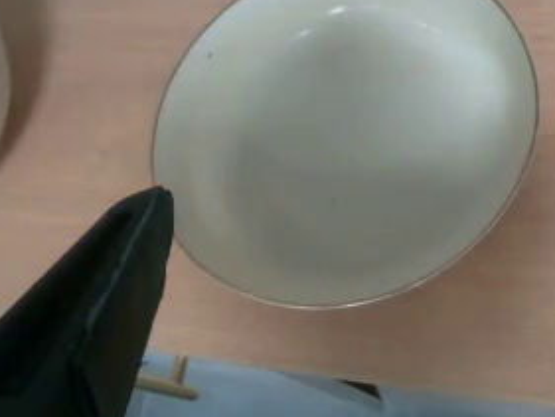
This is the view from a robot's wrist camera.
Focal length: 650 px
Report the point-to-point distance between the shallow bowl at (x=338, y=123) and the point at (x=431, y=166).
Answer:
4.1 centimeters.
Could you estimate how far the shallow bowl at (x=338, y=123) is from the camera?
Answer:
24.6 centimeters.
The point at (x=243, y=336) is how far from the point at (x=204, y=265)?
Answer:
2.7 centimeters.
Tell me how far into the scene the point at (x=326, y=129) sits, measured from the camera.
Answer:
24.6 centimeters.
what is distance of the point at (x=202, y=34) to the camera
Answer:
26.3 centimeters.
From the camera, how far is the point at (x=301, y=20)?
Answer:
26.3 centimeters.
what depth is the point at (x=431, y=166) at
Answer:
22.5 centimeters.
